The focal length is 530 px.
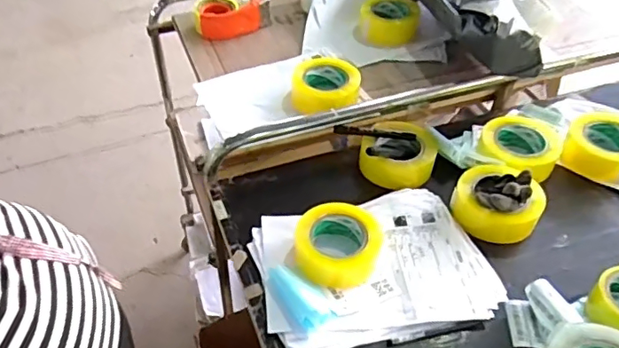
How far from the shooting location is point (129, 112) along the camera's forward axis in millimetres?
2120

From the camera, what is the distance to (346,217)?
0.781 m

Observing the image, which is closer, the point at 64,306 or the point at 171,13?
the point at 64,306

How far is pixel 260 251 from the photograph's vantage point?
78.1 centimetres

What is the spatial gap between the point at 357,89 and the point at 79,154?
1469 millimetres

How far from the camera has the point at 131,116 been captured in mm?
2104

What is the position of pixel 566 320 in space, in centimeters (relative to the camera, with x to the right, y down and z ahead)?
(31.4, 18.2, 67.7)

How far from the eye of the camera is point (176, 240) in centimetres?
178.6

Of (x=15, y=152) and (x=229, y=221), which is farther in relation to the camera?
(x=15, y=152)

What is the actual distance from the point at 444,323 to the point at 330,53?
0.570m

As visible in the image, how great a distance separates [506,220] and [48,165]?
1.781m

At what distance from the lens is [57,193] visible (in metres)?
1.878

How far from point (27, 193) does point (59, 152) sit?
230 mm

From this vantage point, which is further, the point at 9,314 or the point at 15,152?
the point at 15,152

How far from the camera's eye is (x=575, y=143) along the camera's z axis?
90.8 cm

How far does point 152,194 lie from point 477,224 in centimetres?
133.8

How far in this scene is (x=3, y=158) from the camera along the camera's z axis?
196.5cm

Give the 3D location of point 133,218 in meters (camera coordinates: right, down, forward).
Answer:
(-0.631, 0.160, 1.831)

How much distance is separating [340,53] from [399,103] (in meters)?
0.199

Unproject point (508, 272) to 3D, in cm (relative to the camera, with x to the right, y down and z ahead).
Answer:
(28.1, 14.1, 77.7)

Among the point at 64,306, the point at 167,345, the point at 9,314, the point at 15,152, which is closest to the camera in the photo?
the point at 9,314

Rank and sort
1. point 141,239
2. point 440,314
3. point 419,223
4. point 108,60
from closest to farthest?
1. point 440,314
2. point 419,223
3. point 141,239
4. point 108,60

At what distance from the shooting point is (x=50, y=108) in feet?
7.130
